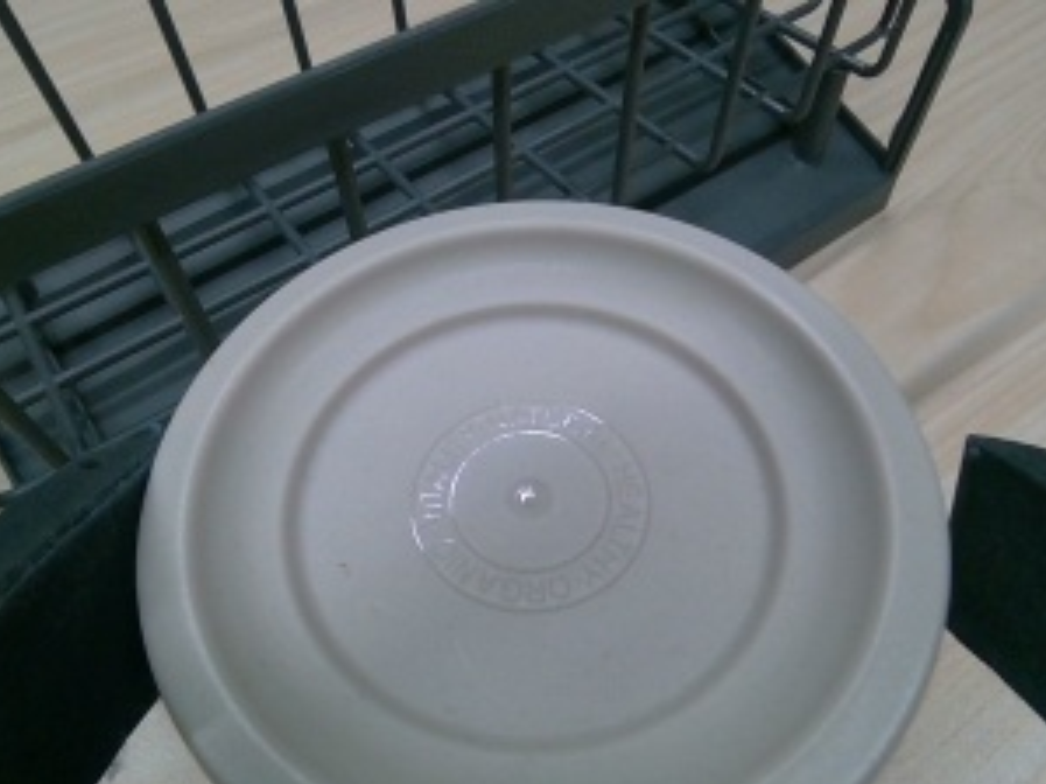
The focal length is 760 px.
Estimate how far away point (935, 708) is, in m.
0.144
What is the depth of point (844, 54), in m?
0.182
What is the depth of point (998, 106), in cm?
24.3
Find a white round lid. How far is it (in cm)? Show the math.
Location: (543, 533)
Edge pixels: (144, 523), (942, 517)
Span in pixels = sqrt((942 - 144)^2 + (523 - 517)^2) = 798 px
True span ≈ 7.3 cm
Depth = focal length * true span / span in pixels = 760 * 7.3 / 798 = 7.0 cm
